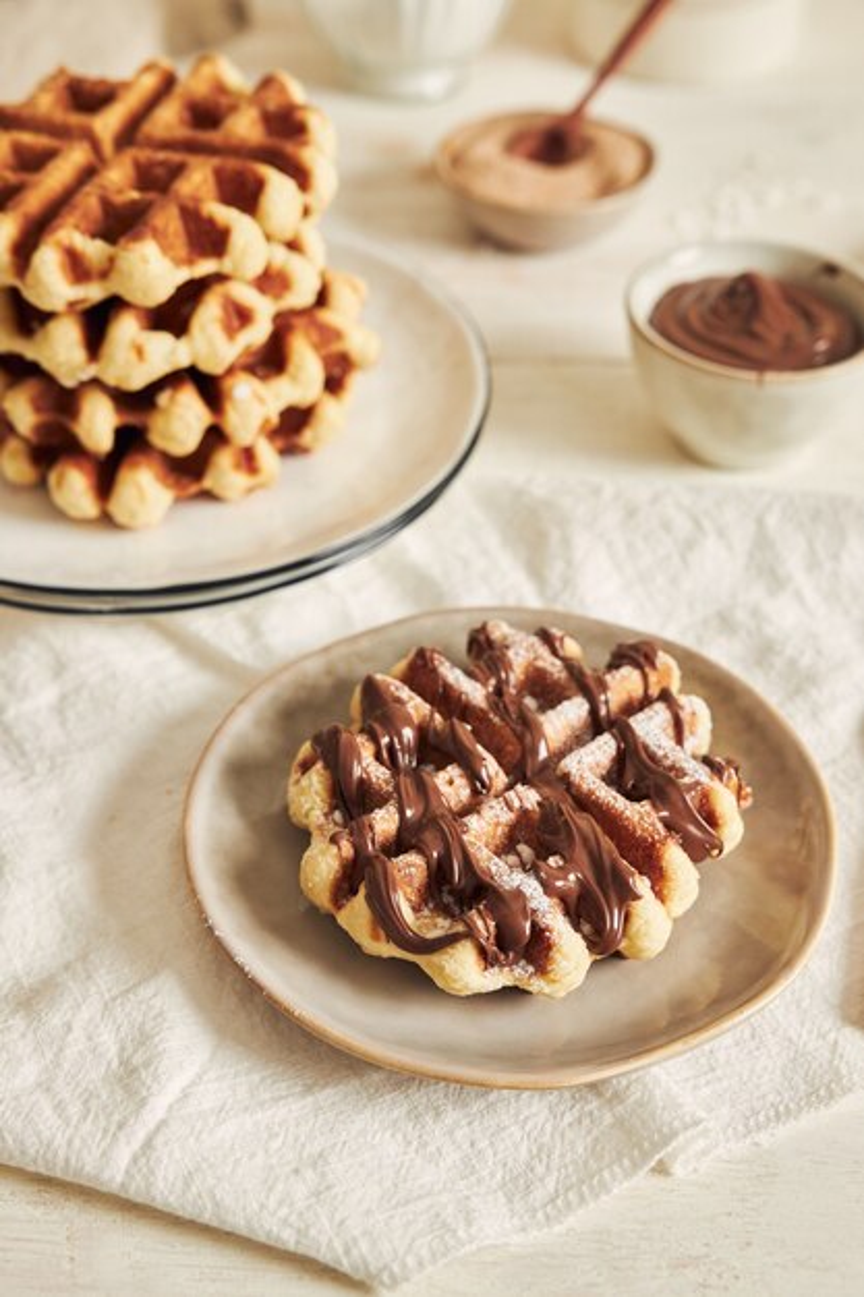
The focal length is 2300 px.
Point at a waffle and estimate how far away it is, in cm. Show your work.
Location: (516, 809)
Edge pixels: (313, 838), (740, 780)
Span in pixels = √((740 − 313)² + (838 − 780)²) = 431 px
Real span ≈ 11.6 cm
Depth = focal length × real span ÷ span in pixels = 2300 × 11.6 ÷ 431 = 61.9 cm
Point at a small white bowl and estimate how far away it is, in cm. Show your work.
Location: (535, 218)
Edge pixels: (440, 179), (632, 206)
Span in pixels = √((632 − 440)² + (206 − 179)²) = 194 px
Real span ≈ 8.0 cm
Depth = focal length × real span ÷ span in pixels = 2300 × 8.0 ÷ 194 = 94.8 cm
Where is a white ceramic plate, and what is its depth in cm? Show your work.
Location: (502, 1026)
Edge pixels: (191, 852), (819, 920)
Span in pixels = √((819 − 191)² + (920 − 852)²) = 632 px
Real span ≈ 16.9 cm
Depth = focal length × real span ÷ span in pixels = 2300 × 16.9 ÷ 632 = 61.5 cm
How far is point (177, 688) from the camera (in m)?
0.719
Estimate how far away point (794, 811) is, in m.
0.648
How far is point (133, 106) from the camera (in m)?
0.799
